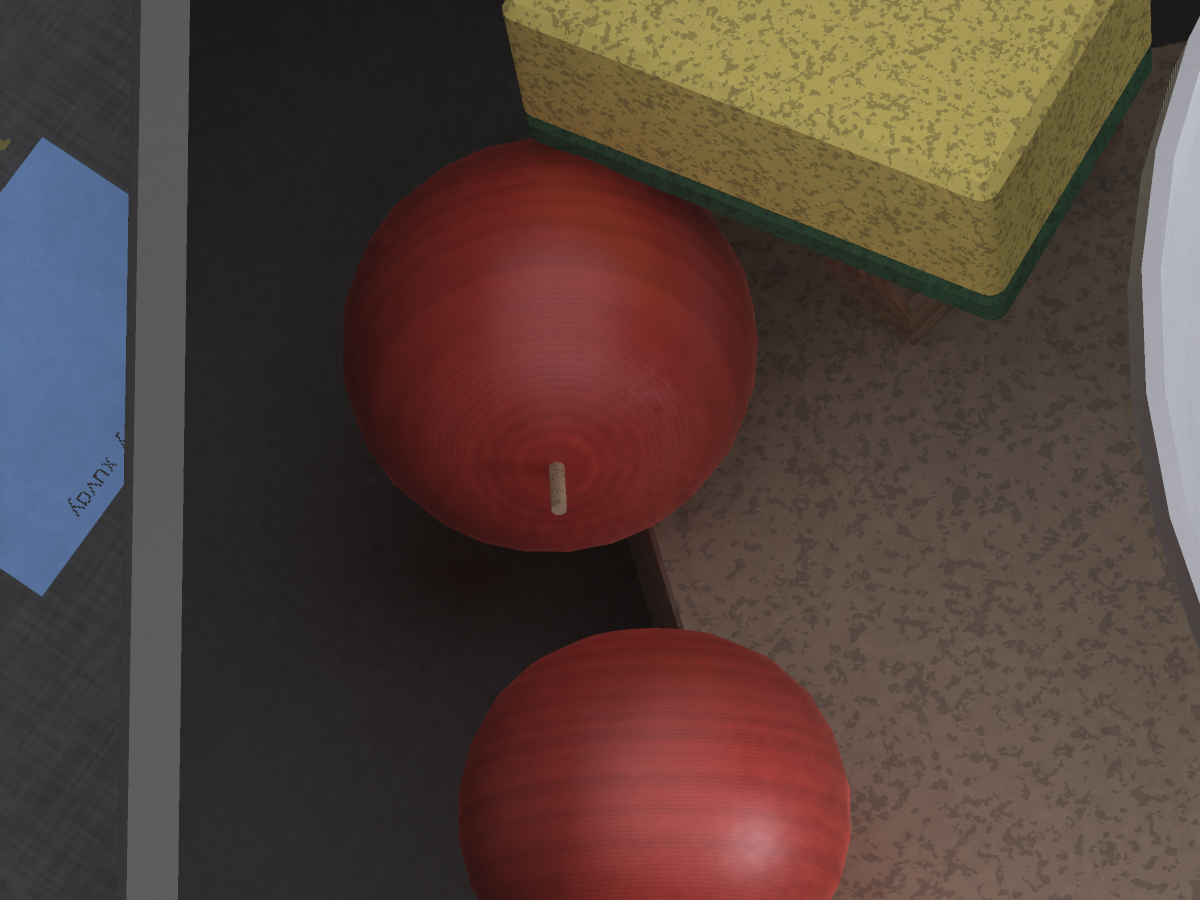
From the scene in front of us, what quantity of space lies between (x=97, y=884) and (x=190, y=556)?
6.1cm

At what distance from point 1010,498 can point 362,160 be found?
150 mm

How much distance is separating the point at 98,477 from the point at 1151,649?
19.9 centimetres

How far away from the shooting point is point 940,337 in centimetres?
82.0

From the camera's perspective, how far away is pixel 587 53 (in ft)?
2.443

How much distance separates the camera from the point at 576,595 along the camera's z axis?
862 millimetres

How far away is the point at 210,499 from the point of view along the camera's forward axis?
2.819ft

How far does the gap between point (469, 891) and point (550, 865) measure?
0.415 ft

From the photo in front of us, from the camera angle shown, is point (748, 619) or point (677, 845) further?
point (748, 619)

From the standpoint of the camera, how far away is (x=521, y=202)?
762mm

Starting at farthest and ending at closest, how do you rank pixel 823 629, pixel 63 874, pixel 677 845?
pixel 63 874 → pixel 823 629 → pixel 677 845

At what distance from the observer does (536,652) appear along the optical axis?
858 mm

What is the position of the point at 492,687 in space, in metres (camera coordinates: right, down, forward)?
(-0.019, 0.043, 0.855)

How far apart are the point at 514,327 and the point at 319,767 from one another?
12.6cm

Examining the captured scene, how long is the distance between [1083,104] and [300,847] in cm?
20.5

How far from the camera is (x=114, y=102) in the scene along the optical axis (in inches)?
34.69

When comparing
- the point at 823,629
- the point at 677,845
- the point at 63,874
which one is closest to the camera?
the point at 677,845

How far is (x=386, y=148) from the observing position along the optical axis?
881mm

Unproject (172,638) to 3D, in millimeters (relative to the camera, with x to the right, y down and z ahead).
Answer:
(-56, 25, 629)

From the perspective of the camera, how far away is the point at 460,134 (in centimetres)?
88.3

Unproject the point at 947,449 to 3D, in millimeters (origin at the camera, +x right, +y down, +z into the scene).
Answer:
(59, 0, 808)

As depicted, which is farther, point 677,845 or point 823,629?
point 823,629

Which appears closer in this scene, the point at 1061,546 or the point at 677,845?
the point at 677,845
